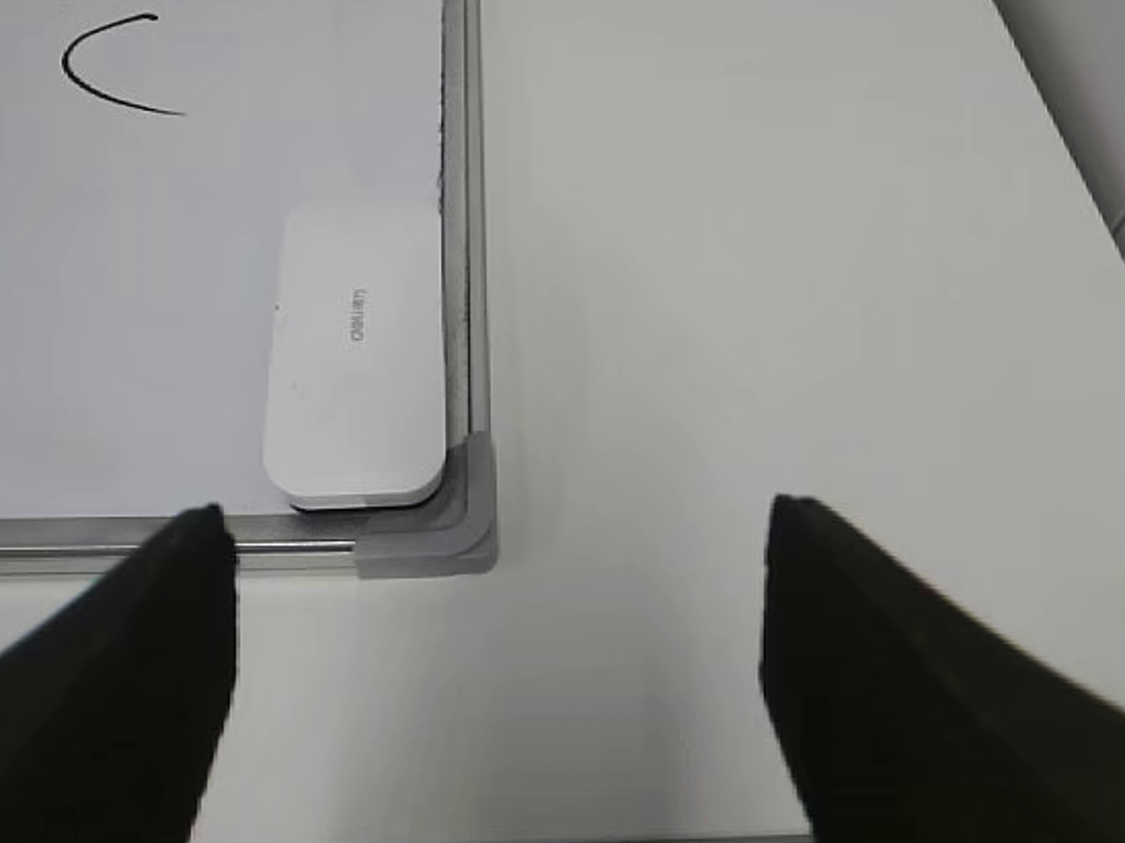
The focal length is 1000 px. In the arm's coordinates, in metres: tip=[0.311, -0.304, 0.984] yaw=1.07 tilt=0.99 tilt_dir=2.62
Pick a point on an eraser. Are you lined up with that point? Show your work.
Eraser: pixel (356, 355)
Where the gripper would land if lowered vertically: (468, 823)
Gap right in the picture: about -0.042 m
Gap up in the picture: about 0.160 m
Picture right, in the arm's axes = (cos(yaw), sin(yaw)) = (cos(1.07), sin(1.07)) = (0.480, 0.877)
Picture up, in the arm's axes = (-sin(yaw), cos(yaw)) = (-0.877, 0.480)
Move = gap right * picture right + gap up * picture up = -0.042 * (0.480, 0.877) + 0.160 * (-0.877, 0.480) = (-0.160, 0.040) m
Goal = tip + move = (0.311, -0.304) + (-0.160, 0.040) = (0.151, -0.264) m
Length of the move = sqrt((-0.160)^2 + 0.040^2) = 0.165 m
Lined up (within 0.02 m)? 0.165 >= 0.02, so no
